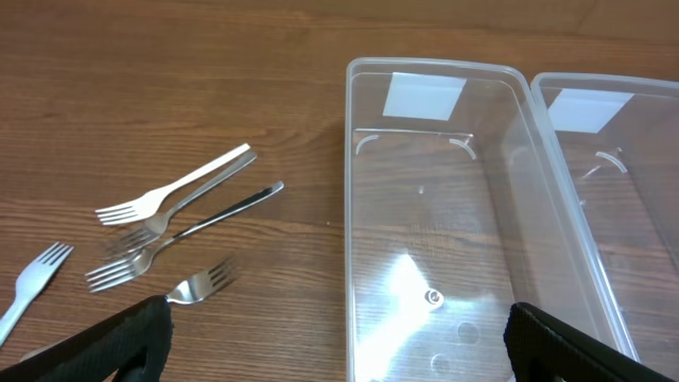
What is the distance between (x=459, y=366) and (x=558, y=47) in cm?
51.5

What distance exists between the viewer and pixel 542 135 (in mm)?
313

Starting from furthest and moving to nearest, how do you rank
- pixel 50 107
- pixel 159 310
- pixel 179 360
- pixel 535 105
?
pixel 50 107 > pixel 535 105 > pixel 179 360 > pixel 159 310

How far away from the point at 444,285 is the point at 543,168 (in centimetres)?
14.2

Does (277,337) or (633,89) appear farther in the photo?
(633,89)

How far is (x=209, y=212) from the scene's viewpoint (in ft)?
1.180

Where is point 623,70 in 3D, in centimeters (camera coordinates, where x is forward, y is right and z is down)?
(52.3, 43.4, -18.7)

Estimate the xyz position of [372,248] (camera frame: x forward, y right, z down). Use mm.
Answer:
(351, 33, 58)

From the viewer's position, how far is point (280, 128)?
42.3cm

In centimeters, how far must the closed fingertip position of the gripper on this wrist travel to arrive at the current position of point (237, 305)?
24.9

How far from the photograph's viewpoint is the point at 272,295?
321 mm

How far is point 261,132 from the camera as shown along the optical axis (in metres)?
0.418

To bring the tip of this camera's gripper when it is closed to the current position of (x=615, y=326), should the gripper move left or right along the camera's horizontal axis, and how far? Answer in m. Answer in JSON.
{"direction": "right", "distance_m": 0.188}

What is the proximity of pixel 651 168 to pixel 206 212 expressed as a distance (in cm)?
53.8

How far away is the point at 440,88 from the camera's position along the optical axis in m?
0.374

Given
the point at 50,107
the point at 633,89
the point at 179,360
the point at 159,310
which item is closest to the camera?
the point at 159,310

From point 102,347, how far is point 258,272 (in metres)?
0.269

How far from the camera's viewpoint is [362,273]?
0.337m

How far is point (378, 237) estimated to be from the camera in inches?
14.09

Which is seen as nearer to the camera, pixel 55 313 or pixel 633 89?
pixel 55 313

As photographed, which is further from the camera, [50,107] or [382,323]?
[50,107]

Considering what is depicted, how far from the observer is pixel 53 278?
316 millimetres

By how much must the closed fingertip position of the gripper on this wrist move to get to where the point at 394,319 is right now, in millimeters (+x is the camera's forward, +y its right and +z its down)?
(222, 50, 84)

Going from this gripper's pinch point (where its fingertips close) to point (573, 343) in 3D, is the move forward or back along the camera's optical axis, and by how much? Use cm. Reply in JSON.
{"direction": "back", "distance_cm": 2.6}

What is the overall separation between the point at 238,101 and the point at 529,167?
0.347m

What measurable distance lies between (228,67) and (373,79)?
0.226 meters

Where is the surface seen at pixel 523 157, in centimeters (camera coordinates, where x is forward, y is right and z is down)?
(34.6, 18.4, -3.5)
